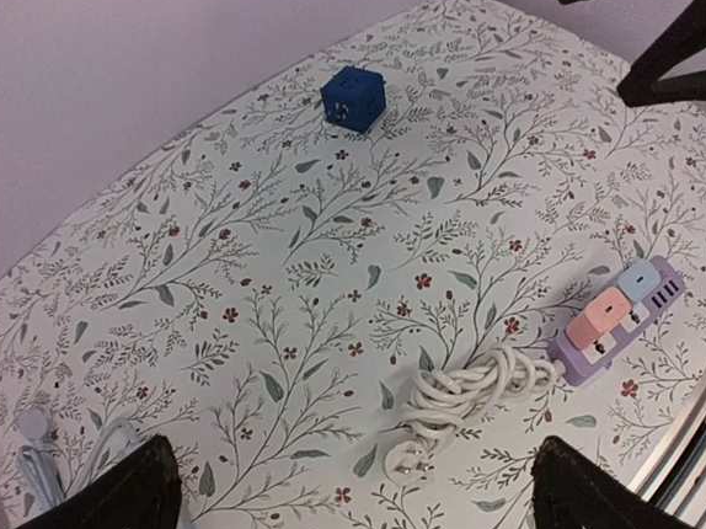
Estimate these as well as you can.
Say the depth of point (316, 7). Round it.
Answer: Relative to the camera, point (316, 7) sits at a depth of 59 cm.
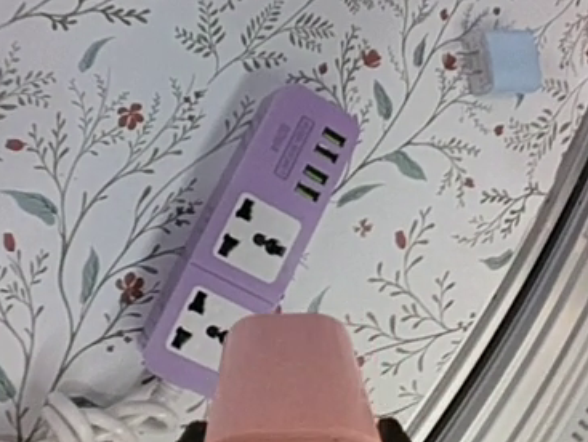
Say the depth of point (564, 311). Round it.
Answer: Relative to the camera, point (564, 311) sits at a depth of 37 cm.
